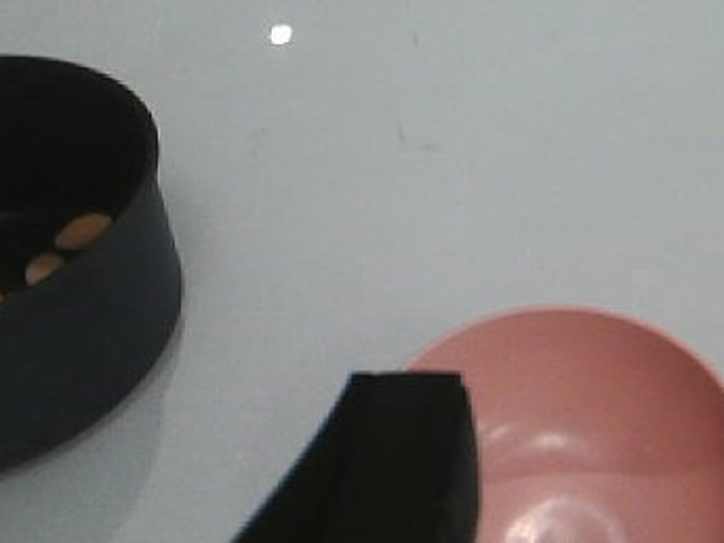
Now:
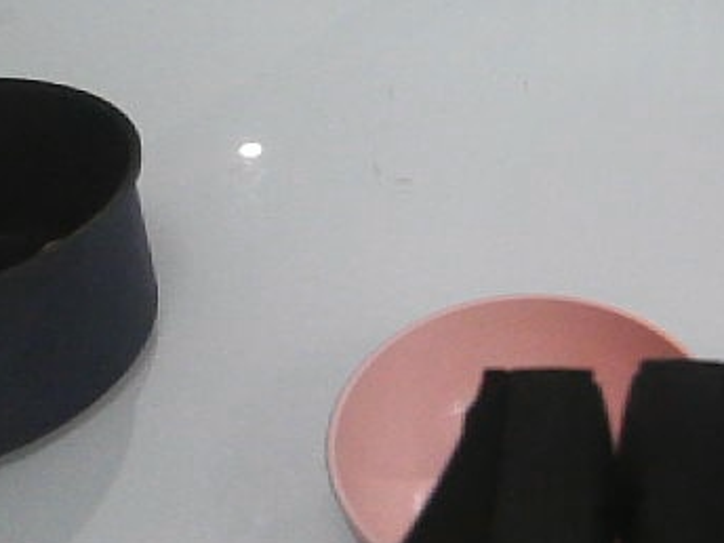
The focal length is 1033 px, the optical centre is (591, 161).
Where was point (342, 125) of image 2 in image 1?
[364, 79]
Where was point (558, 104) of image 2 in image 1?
[588, 55]
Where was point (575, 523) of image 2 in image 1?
on the gripper
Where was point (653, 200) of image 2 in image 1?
[685, 170]
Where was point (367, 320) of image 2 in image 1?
[392, 308]
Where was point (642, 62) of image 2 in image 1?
[676, 4]
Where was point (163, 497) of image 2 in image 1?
[191, 505]
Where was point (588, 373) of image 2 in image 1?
on the gripper
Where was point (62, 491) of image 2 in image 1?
[92, 497]
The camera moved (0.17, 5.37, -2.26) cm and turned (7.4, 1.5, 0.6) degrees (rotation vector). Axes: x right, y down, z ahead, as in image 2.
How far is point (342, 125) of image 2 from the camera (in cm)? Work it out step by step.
Match in image 1: (364, 79)
Lens distortion: small
Corrected for the turn = (364, 79) rotated by (-7.4, -1.5, -0.6) degrees = (336, 215)
Disparity in y = 215 − 125 = 90 px
Pixels from centre = 215 − 161 = 54 px
Depth = (focal length × move down − pixels from centre × move ahead) ÷ disparity = (1033 × 5.37 − 54 × (-2.26)) ÷ 90 = (5547.21 − (-122.04)) ÷ 90 = 5669.25 ÷ 90 = 63.0 cm
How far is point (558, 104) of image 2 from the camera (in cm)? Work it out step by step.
Match in image 1: (588, 55)
Lens distortion: small
Corrected for the turn = (588, 55) rotated by (-7.4, -1.5, -0.6) degrees = (561, 189)
Disparity in y = 189 − 104 = 85 px
Pixels from centre = 189 − 161 = 28 px
Depth = (focal length × move down − pixels from centre × move ahead) ÷ disparity = (1033 × 5.37 − 28 × (-2.26)) ÷ 85 = (5547.21 − (-63.28)) ÷ 85 = 5610.49 ÷ 85 = 66.0 cm
